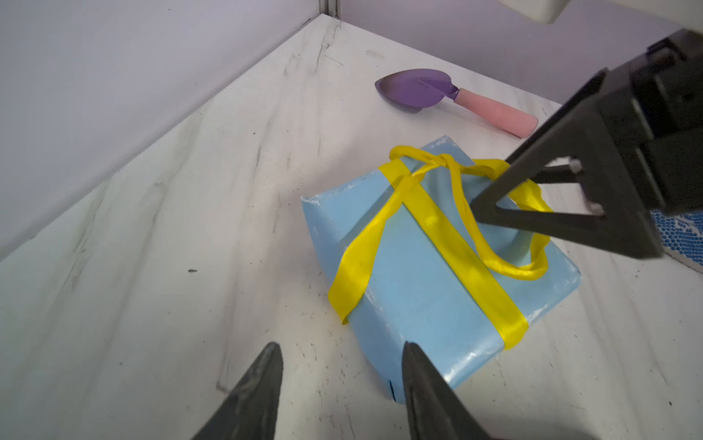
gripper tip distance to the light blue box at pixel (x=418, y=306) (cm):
6.2
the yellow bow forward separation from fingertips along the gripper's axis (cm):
6.0
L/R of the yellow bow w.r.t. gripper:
right
